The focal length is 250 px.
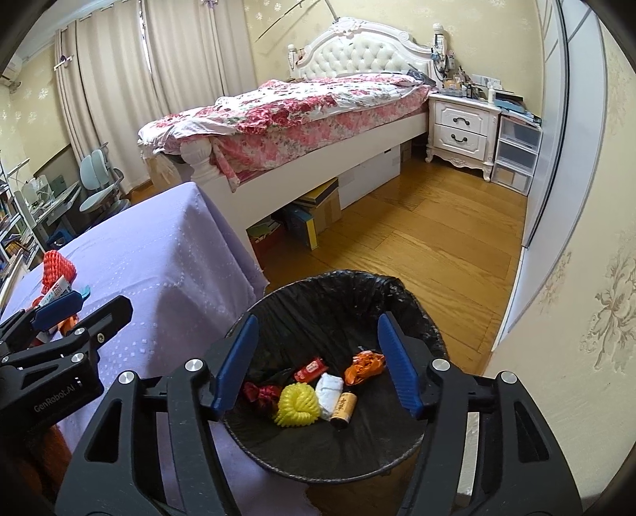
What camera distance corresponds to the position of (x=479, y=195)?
50.31 inches

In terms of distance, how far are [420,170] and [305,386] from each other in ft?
5.492

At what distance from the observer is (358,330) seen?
345 mm

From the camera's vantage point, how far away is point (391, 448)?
179 mm

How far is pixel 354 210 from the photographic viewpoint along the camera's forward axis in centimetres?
128.2

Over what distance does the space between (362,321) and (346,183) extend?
3.229 feet

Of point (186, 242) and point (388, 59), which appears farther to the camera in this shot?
point (388, 59)

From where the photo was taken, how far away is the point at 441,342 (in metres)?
0.239

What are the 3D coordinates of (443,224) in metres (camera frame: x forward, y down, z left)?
(1.122, -0.163, -0.628)

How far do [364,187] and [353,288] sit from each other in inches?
43.69

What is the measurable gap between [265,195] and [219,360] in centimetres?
83.8

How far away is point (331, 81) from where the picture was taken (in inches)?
59.35

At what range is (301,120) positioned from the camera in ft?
2.547

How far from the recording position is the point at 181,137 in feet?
1.632

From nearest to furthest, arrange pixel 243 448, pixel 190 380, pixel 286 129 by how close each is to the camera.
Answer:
pixel 190 380 → pixel 243 448 → pixel 286 129

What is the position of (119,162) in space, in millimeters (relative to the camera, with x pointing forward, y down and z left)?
(1912, -1062, 2241)

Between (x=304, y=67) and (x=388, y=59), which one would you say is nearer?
(x=388, y=59)
